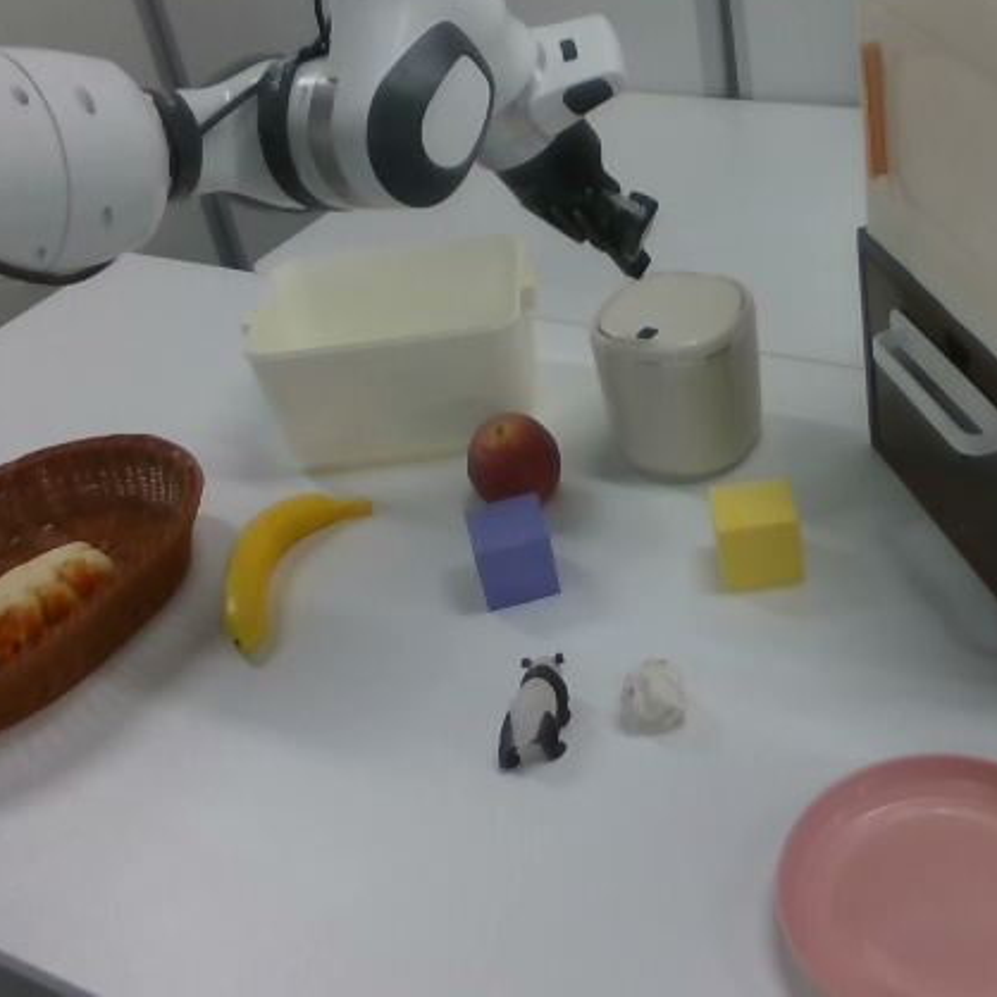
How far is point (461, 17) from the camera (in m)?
0.887
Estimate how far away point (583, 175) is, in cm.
101.6
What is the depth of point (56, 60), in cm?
67.3
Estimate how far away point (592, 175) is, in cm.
102.2
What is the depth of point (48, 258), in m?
0.675
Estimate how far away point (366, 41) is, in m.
0.850
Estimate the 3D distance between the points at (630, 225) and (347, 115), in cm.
25.4
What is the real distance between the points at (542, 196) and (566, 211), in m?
0.059
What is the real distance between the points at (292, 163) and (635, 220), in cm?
25.8
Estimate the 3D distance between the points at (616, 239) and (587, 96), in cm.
15.4
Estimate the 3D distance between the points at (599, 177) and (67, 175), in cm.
43.4
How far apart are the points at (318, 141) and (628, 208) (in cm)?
25.2
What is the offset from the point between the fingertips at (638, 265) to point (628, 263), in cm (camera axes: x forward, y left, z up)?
-2.2, 0.7, -0.1
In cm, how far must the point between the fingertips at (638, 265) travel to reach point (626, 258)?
2.7
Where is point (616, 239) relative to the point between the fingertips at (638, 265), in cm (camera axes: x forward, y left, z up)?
-5.2, 1.5, 1.4
